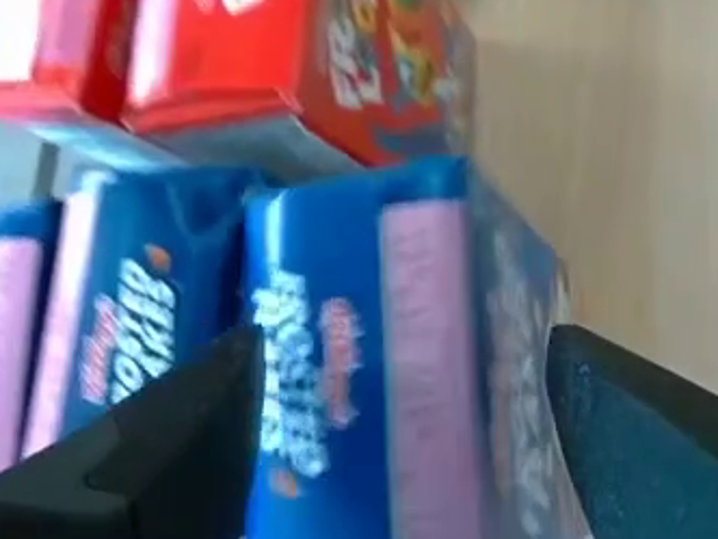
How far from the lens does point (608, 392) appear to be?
87mm

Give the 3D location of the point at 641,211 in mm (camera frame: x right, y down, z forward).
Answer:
(86, -18, 213)

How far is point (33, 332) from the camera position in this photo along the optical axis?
0.473 feet

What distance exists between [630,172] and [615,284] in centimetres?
3.6

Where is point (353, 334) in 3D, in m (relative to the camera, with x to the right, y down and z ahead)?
(-0.001, 0.010, 0.111)

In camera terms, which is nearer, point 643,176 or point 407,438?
point 407,438

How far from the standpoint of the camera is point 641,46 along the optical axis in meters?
0.221

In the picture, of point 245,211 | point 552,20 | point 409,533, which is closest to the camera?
point 409,533

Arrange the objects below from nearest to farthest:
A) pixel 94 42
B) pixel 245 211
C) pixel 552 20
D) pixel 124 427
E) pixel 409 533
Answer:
pixel 124 427 → pixel 409 533 → pixel 245 211 → pixel 94 42 → pixel 552 20

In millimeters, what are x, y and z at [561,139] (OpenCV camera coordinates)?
(66, -42, 227)

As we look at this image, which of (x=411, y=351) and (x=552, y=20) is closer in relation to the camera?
(x=411, y=351)

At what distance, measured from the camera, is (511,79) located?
0.238 m

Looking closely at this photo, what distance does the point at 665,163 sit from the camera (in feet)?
0.697

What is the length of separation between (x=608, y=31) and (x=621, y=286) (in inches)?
3.32

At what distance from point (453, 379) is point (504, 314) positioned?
0.022m

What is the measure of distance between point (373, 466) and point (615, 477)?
0.117 feet

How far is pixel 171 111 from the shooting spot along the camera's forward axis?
0.462 feet

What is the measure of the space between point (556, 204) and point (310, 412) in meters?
0.140

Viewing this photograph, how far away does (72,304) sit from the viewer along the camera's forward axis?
136mm

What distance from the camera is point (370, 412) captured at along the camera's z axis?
0.108 meters

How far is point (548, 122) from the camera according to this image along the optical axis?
9.05 inches

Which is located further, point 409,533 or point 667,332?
point 667,332

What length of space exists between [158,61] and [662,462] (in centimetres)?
11.7
